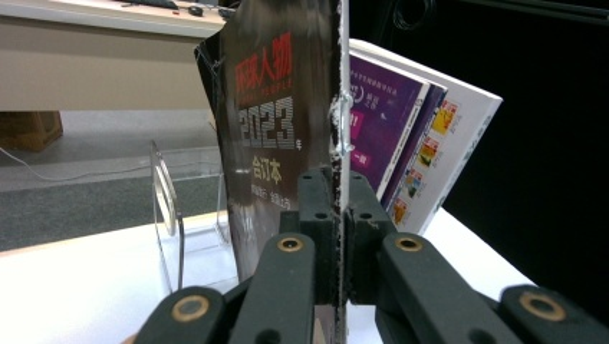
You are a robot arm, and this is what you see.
### Compute the depth of point (13, 156) in camera coordinates.
1.44 m.

### How far away from the viewer does point (490, 152) sit?
1.07 m.

### What distance is point (412, 37) from the camera at?
1.26 m.

### Measure the straight-line distance from point (490, 152) to point (105, 59).
1.50 m.

### the depth at point (203, 301)?
0.06 m.

### Tell me the distance from the camera to point (105, 59).
1.24 m.

### Find the depth of point (141, 29).
1.22 m.

### How far does the camera sit from point (23, 228)?
1.14 m.

